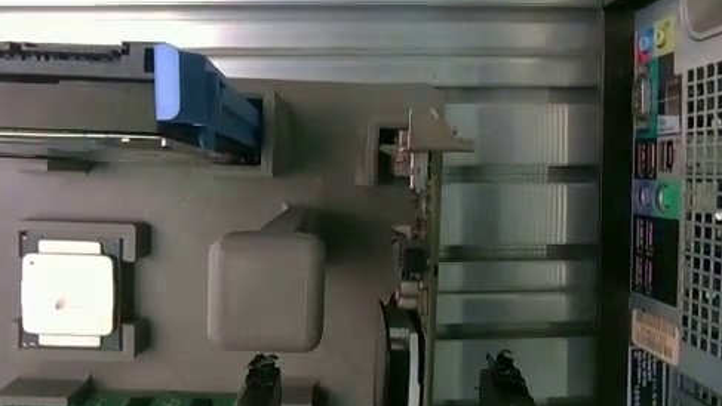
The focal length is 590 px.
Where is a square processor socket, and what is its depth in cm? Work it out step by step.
Position in the image: (67, 289)
Opposite edges: (21, 297), (114, 297)
Size in pixels = 114 - 21 = 93 px
Actual size: about 4.3 cm
Depth = focal length * actual size / size in pixels = 590 * 4.3 / 93 = 27.3 cm
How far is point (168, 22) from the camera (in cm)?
28.5
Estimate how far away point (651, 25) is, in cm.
25.9
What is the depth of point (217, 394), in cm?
28.5
